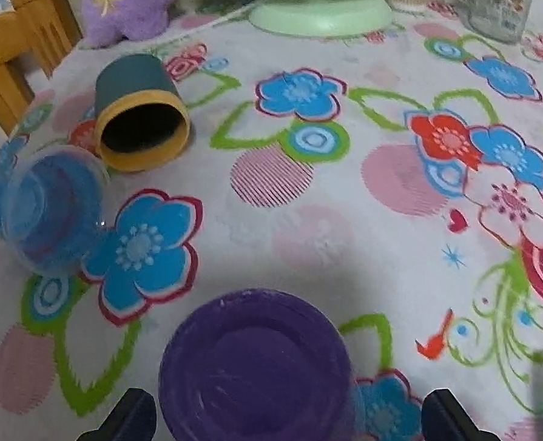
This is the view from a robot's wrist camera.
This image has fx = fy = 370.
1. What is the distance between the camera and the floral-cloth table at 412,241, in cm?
20.4cm.
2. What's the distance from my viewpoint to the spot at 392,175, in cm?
23.6cm.
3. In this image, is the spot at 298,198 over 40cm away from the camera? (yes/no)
No.
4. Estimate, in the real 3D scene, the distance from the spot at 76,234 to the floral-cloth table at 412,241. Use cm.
21.2cm.
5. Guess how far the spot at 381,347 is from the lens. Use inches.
6.6in.
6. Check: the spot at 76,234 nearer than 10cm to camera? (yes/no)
No.
